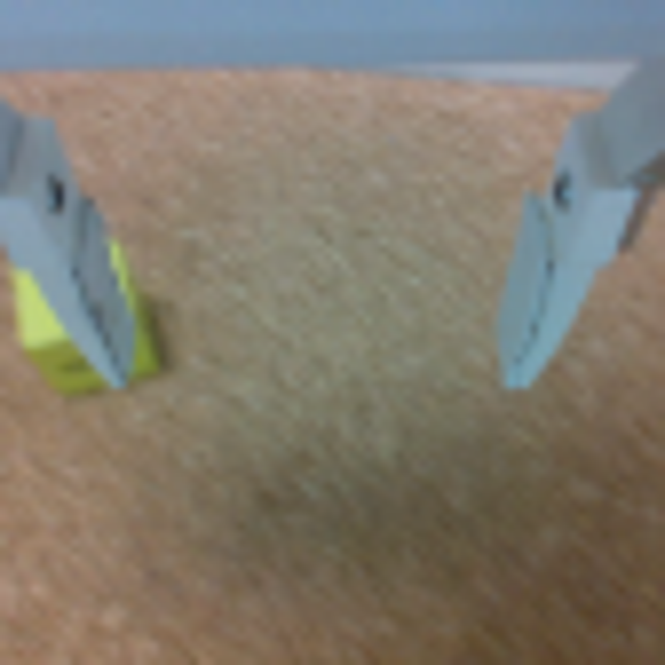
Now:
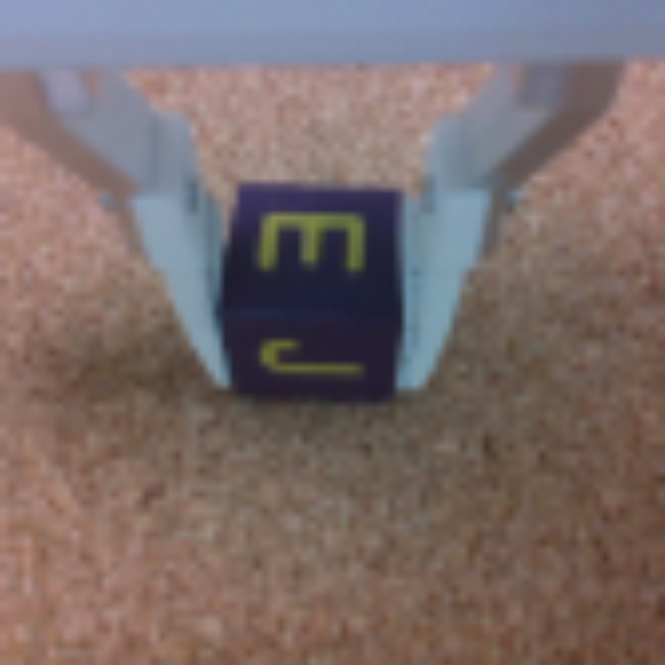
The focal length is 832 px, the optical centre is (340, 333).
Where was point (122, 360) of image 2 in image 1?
out of view
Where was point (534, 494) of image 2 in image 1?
out of view
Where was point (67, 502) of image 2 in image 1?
out of view
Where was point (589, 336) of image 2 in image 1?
out of view
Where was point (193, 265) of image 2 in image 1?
moved
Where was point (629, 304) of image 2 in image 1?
out of view
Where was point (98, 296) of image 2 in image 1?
out of view
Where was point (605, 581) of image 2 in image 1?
out of view
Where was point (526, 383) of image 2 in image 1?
out of view
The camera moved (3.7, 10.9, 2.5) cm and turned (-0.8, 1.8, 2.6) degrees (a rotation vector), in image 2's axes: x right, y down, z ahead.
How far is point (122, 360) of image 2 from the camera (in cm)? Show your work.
Same point in image 1: out of view, so can't triangulate
Depth by eye ≈ 19.7 cm
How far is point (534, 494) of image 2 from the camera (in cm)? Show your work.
Same point in image 1: out of view, so can't triangulate
Depth by eye ≈ 17.5 cm
